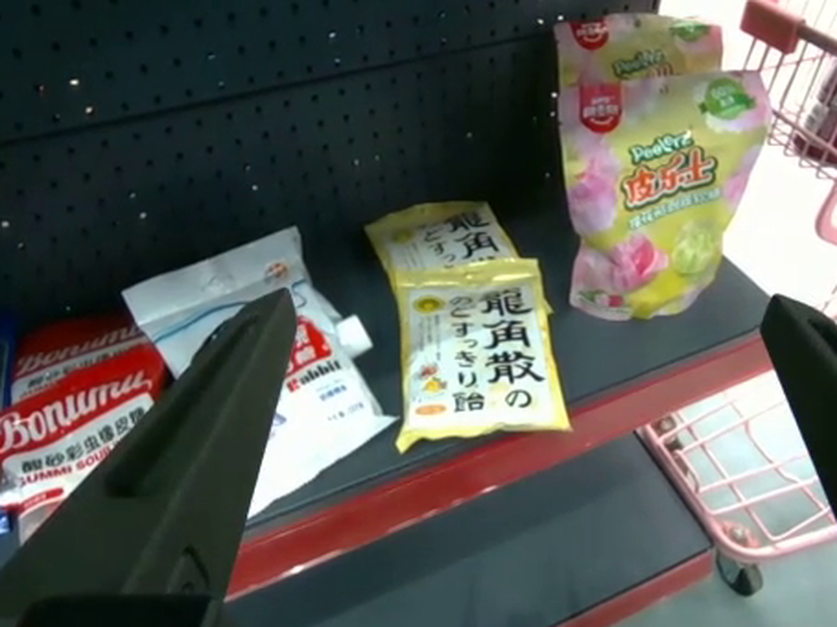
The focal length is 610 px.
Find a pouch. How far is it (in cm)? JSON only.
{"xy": [655, 165], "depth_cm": 47.0}
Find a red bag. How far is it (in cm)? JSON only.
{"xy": [63, 432], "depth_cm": 42.1}
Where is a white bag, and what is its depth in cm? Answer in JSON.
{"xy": [319, 419], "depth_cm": 44.5}
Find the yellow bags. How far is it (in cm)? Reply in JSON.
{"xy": [480, 349], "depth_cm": 49.3}
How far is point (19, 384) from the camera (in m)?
0.48
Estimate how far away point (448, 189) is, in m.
0.64
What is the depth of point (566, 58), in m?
0.55
